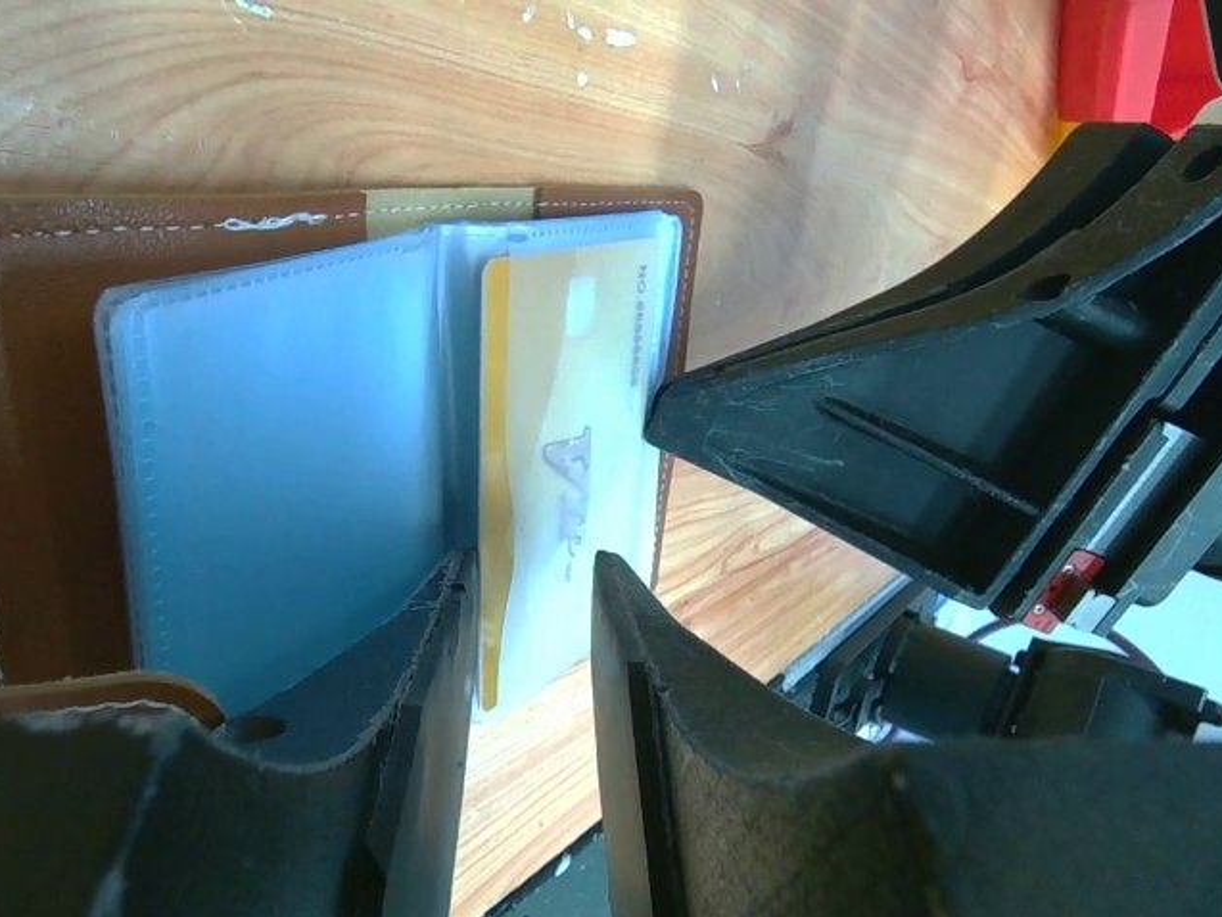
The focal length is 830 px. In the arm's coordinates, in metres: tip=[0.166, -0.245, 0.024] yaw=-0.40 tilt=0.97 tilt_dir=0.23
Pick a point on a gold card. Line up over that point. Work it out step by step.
Gold card: pixel (574, 302)
Where the gripper would land: (507, 555)
Offset right in the picture ≈ 0.017 m
Offset up in the picture ≈ 0.045 m
Picture right, in the arm's axes = (cos(yaw), sin(yaw)) = (cos(-0.40), sin(-0.40)) = (0.921, -0.389)
Picture up, in the arm's axes = (-sin(yaw), cos(yaw)) = (0.389, 0.921)
Move = offset right · picture right + offset up · picture up = 0.017 · (0.921, -0.389) + 0.045 · (0.389, 0.921) = (0.033, 0.035) m
Goal = tip + move = (0.166, -0.245) + (0.033, 0.035) = (0.199, -0.210) m
Length of the move = √(0.033² + 0.035²) = 0.048 m
Lined up before moving (within 0.02 m)? 0.048 ≥ 0.02, so no
